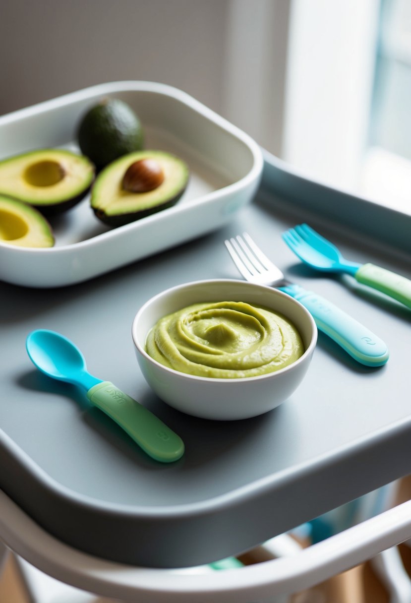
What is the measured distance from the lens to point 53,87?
3.99 ft

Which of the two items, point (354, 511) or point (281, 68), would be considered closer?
point (354, 511)

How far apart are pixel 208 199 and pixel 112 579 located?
47 centimetres

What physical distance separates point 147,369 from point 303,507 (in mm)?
166

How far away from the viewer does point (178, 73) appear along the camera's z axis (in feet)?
4.27

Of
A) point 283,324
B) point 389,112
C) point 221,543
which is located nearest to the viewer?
point 221,543

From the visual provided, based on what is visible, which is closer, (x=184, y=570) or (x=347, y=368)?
(x=184, y=570)

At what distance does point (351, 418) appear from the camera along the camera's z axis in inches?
24.0

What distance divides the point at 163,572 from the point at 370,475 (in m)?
0.19

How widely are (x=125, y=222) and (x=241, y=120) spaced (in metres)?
0.67

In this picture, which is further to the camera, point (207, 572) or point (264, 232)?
point (264, 232)

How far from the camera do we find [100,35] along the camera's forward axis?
3.94ft

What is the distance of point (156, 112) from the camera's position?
3.54ft

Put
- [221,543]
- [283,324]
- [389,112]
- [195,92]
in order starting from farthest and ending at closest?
[389,112] > [195,92] > [283,324] > [221,543]

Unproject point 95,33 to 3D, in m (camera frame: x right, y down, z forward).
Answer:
(-0.18, -0.45, 1.19)

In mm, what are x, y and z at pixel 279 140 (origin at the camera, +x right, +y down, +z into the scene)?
(152, -330, 1459)

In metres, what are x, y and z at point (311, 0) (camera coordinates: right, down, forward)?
(0.20, -0.56, 1.33)

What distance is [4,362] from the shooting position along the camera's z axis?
698mm

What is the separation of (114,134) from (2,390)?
42 centimetres

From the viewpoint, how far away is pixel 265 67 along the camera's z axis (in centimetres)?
138

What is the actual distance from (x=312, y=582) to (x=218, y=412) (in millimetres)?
147

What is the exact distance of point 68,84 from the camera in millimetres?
1225

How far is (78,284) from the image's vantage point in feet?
2.69
